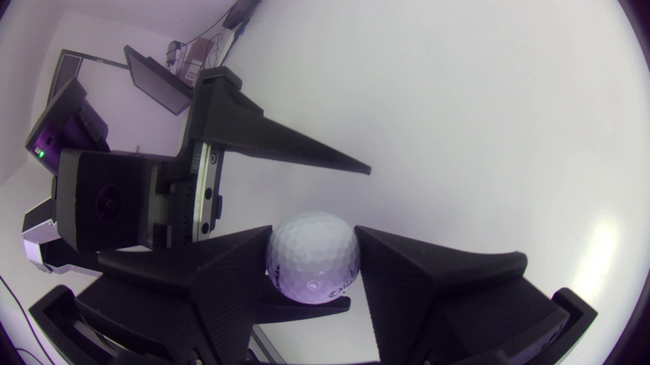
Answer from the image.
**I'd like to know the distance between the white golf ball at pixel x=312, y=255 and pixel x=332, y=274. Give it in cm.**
Around 1.4 cm.

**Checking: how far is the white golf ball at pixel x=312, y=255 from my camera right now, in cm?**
Somewhere near 10.8 cm.

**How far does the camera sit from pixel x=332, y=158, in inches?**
4.0 in or so.

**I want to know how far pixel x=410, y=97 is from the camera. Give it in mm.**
Somewhere near 217 mm.

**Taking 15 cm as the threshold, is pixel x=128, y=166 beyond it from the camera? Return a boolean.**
false

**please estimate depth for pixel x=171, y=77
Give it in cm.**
It's about 68.9 cm away.

